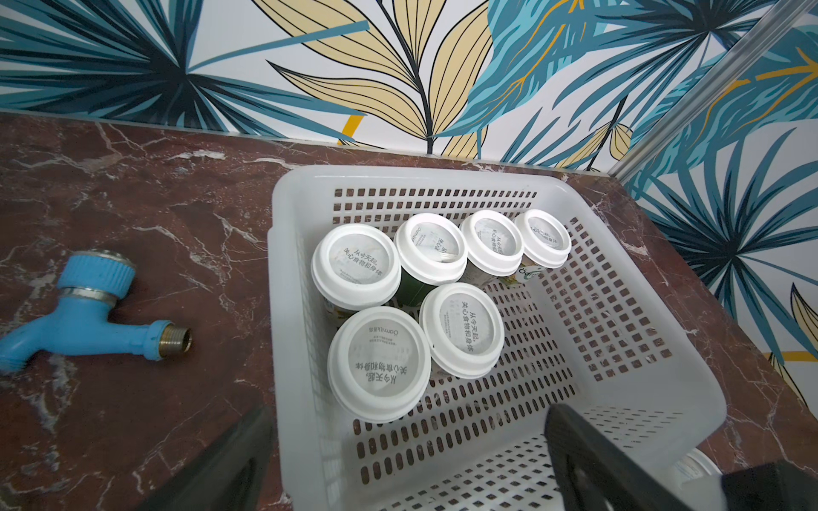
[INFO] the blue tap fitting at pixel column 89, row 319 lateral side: left
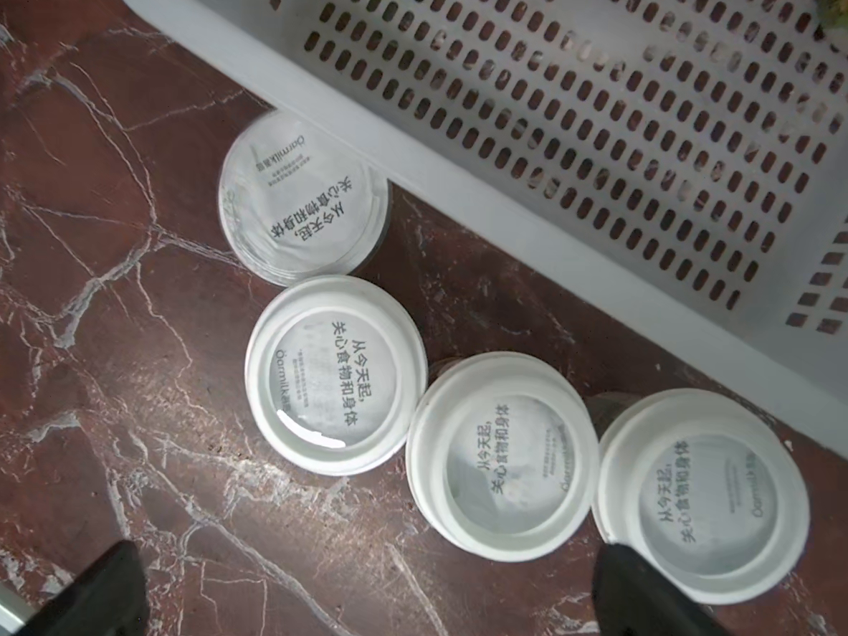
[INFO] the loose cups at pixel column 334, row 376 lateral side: left
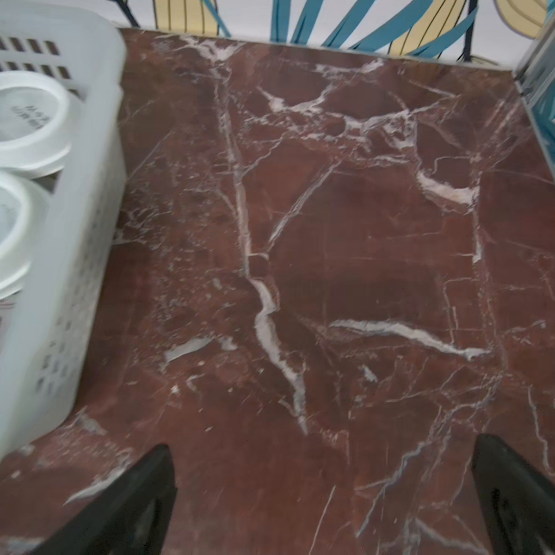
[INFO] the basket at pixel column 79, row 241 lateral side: left
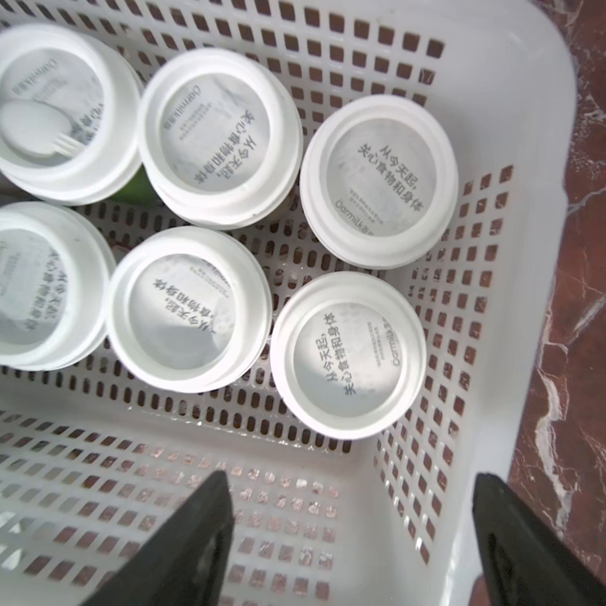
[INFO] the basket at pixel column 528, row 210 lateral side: right
